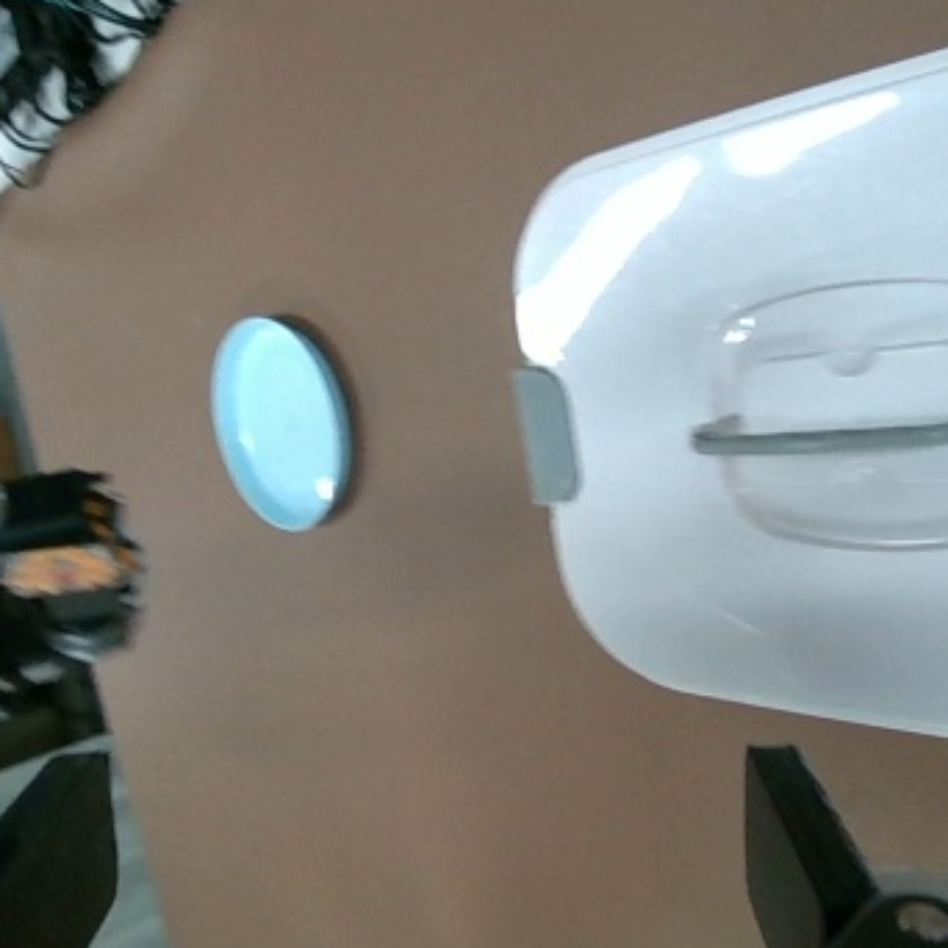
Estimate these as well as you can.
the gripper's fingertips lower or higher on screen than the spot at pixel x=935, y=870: Higher.
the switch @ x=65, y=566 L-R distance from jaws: 5.3 in left.
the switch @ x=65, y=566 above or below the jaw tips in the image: Above.
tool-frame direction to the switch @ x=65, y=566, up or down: Down.
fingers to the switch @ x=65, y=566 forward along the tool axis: 7.8 in.
